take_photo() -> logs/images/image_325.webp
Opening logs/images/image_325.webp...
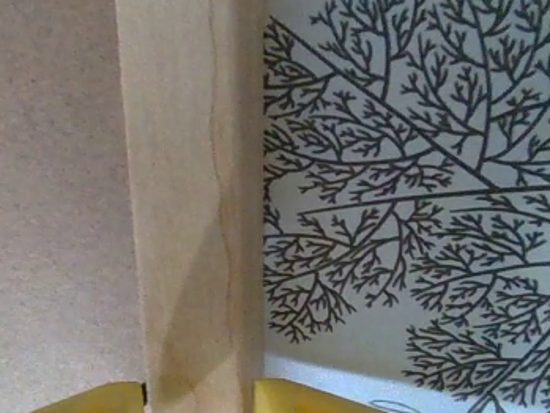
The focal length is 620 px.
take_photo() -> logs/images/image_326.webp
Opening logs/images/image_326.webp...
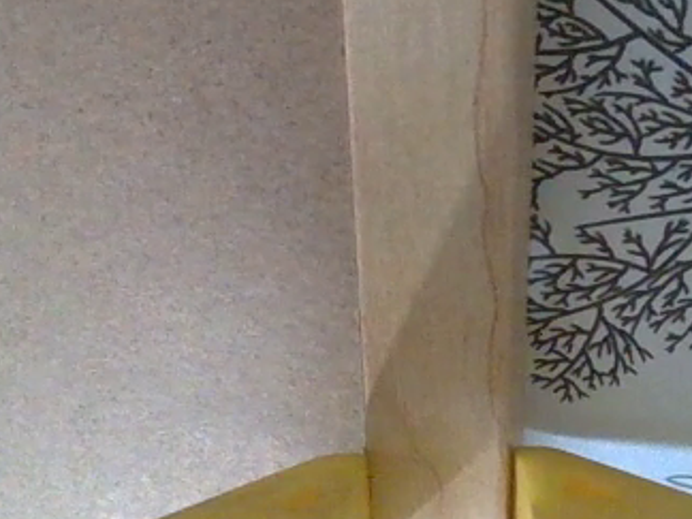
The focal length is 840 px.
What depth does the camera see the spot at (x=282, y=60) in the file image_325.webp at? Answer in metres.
0.085 m

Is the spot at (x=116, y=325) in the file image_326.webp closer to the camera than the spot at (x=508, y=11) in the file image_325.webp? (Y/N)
N

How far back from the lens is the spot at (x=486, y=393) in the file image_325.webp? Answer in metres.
0.099 m

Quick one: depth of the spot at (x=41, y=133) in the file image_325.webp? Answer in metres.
0.096 m

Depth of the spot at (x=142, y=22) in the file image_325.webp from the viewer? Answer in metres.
0.077 m

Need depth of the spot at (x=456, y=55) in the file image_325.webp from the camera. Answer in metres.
0.081 m

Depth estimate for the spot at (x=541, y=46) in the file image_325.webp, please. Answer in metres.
0.078 m

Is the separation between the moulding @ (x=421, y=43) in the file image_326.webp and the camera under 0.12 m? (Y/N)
Y

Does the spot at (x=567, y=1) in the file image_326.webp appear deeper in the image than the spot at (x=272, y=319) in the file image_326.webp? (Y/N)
N

